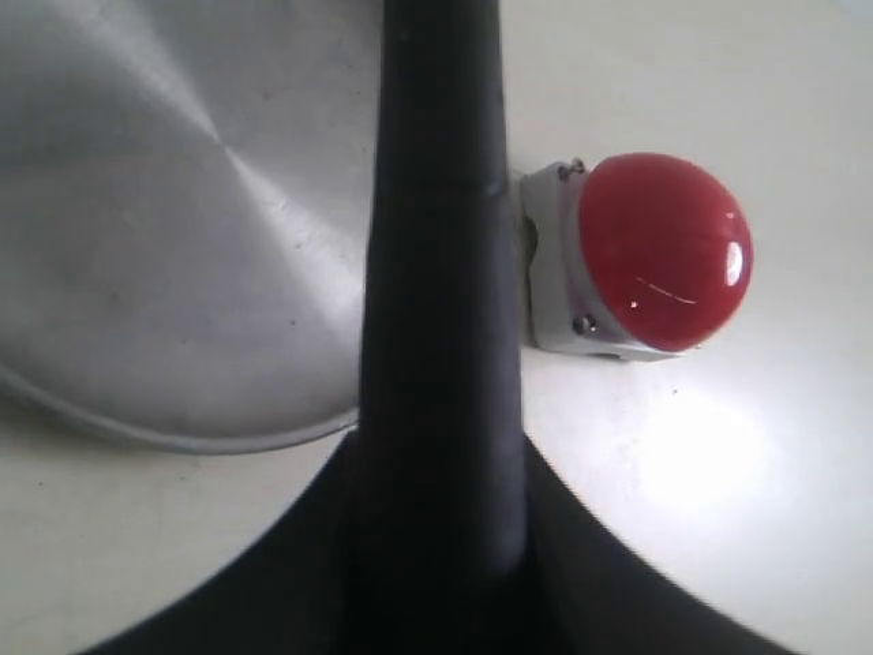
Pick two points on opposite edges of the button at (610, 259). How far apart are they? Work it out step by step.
True size ≈ 9.5 cm
Endpoints: (527, 266), (753, 248)
Size in pixels = √((753 - 527)² + (266 - 248)²) = 227 px
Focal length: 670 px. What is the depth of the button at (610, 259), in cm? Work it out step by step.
Depth = focal length · true size / size in pixels = 670 · 9.5 / 227 = 28.0 cm
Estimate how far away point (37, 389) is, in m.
0.164
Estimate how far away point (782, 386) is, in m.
0.432
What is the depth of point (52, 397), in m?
0.166
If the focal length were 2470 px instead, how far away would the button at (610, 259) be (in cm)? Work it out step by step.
Depth = focal length · true size / size in pixels = 2470 · 9.5 / 227 = 103.4 cm
